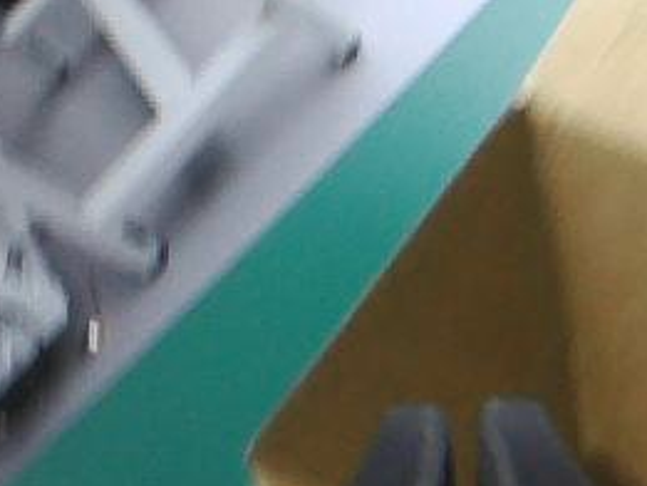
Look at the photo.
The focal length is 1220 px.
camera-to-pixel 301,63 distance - 7 ft.
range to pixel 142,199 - 8 ft.
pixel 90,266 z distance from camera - 8 ft.
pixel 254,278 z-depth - 2 ft.
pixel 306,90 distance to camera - 7 ft.
